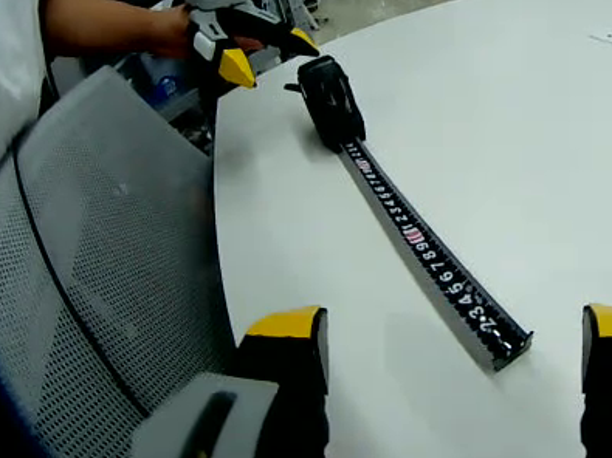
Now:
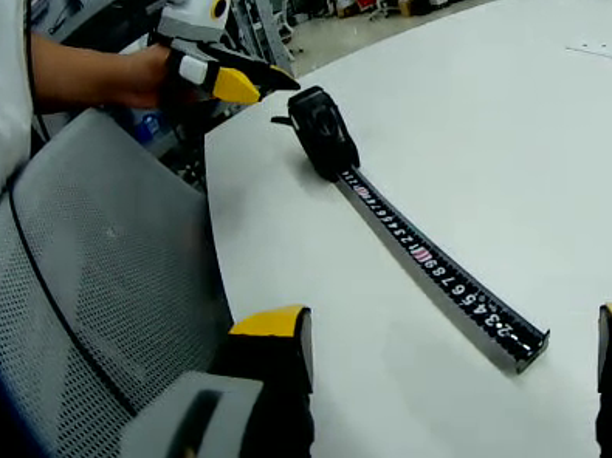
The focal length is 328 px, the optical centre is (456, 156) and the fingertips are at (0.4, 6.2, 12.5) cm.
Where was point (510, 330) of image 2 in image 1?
[493, 325]
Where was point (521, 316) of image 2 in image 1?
[506, 312]
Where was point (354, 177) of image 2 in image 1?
[357, 149]
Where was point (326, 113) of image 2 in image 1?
[334, 83]
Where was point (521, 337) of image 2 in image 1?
[503, 334]
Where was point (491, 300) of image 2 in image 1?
[478, 292]
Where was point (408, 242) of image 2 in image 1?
[402, 221]
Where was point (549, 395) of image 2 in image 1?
[533, 394]
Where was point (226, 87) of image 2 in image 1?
[228, 69]
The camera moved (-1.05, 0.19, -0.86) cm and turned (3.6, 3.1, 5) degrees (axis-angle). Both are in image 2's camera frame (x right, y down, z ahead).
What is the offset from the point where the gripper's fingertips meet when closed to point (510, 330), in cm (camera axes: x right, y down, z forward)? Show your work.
Match in image 1: (493, 325)
Lens distortion: too large to triangulate
Estimated depth ≈ 16.0 cm
Right of the camera ≈ 3.0 cm
Down from the camera ≈ 9.5 cm
From the fingertips = (right, down, depth) - fingertips = (3.0, 9.5, 16.0) - (0.4, 6.2, 12.5) = (2.6, 3.3, 3.5) cm
Is that point where the fingertips would close? no
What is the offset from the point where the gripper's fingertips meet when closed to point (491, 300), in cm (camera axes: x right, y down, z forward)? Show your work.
Match in image 1: (478, 292)
Lens distortion: too large to triangulate
Estimated depth ≈ 17.9 cm
Right of the camera ≈ 2.1 cm
Down from the camera ≈ 8.5 cm
From the fingertips = (right, down, depth) - fingertips = (2.1, 8.5, 17.9) - (0.4, 6.2, 12.5) = (1.7, 2.3, 5.4) cm
Is that point where the fingertips would close? no
